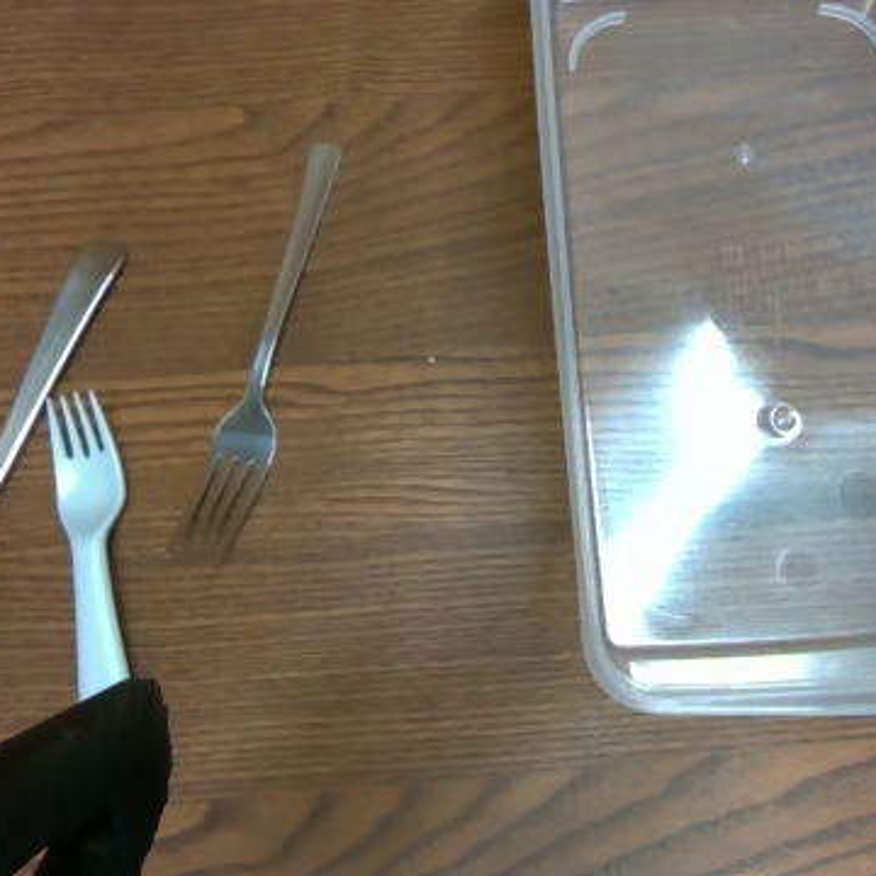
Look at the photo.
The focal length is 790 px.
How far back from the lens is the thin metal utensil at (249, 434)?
approximately 30.9 cm
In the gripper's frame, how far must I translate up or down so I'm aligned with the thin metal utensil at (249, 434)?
down: 6.1 cm
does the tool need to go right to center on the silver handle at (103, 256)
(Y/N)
N
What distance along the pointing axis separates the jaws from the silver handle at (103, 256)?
approximately 25.2 cm
